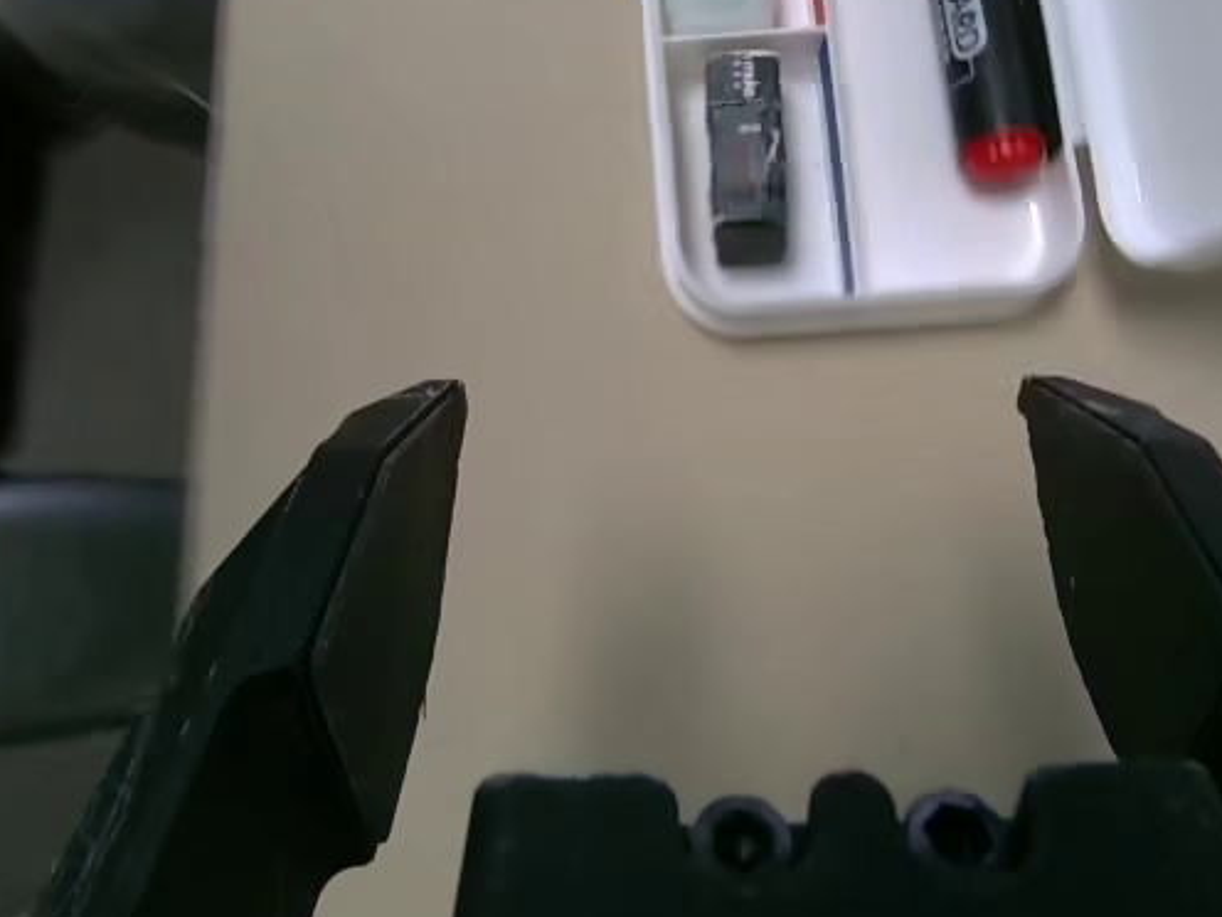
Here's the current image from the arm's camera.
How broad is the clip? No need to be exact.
About 16 millimeters across.
